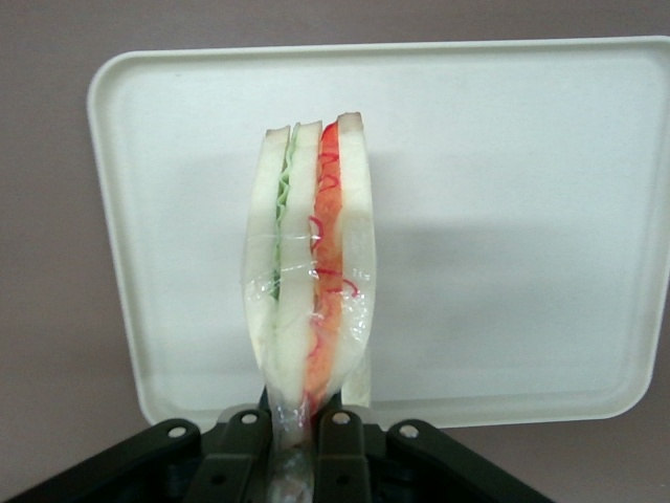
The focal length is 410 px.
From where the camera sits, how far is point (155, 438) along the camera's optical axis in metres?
0.11

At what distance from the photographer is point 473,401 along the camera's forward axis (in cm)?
31.4

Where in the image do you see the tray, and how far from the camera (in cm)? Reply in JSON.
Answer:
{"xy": [525, 211], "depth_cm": 27.8}

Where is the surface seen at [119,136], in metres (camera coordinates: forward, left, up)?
(0.257, 0.139, 0.076)

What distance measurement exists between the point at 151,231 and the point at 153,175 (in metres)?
0.04

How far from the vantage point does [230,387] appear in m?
0.30

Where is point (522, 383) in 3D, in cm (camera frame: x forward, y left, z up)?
(31.1, -14.2, -9.7)

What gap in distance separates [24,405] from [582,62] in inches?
18.01

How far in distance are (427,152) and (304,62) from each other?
0.10 meters

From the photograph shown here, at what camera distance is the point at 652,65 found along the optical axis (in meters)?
0.26

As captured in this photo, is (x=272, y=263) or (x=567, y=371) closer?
(x=272, y=263)

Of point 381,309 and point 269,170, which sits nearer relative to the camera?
point 269,170

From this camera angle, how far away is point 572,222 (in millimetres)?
281

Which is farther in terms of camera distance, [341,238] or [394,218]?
[394,218]

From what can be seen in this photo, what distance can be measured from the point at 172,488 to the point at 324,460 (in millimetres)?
45

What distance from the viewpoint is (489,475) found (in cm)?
9.2

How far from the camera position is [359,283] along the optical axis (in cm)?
14.8

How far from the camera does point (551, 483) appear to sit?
0.34 m

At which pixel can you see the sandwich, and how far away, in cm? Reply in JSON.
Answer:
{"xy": [311, 283], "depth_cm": 14.7}
